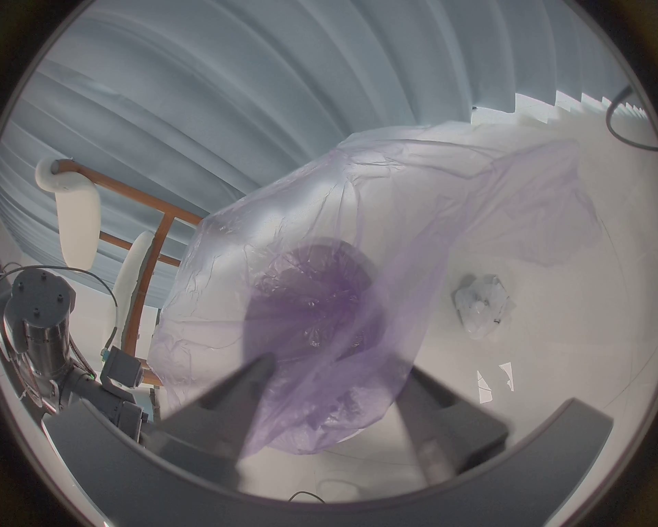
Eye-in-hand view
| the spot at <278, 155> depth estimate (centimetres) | 46.3 |
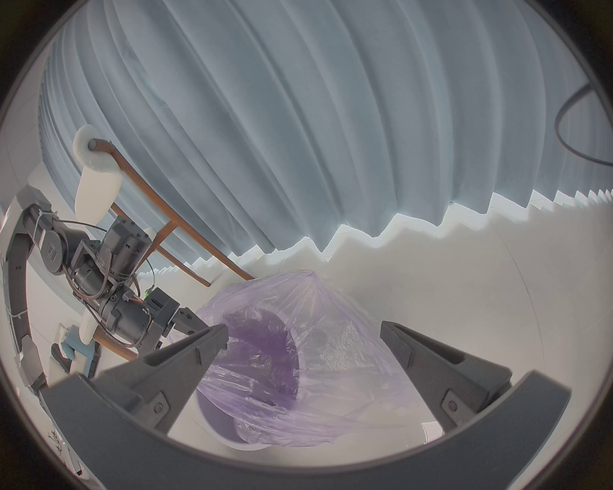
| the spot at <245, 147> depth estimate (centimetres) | 44.1 |
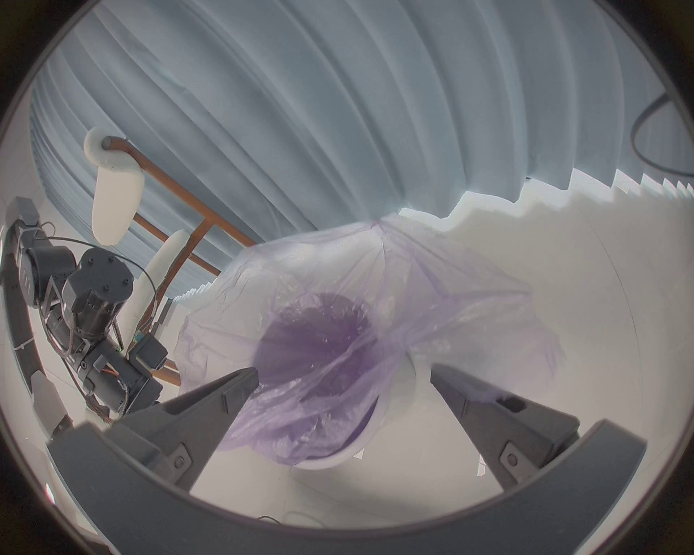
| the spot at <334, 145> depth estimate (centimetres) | 35.8 |
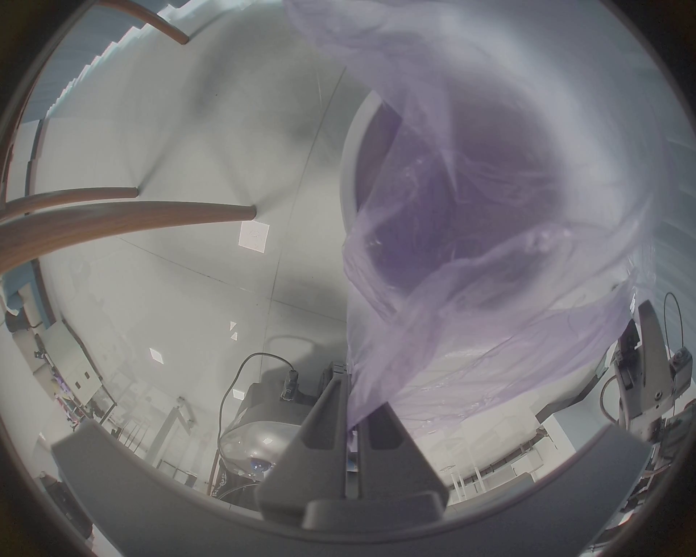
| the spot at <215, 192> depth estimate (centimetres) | 32.3 |
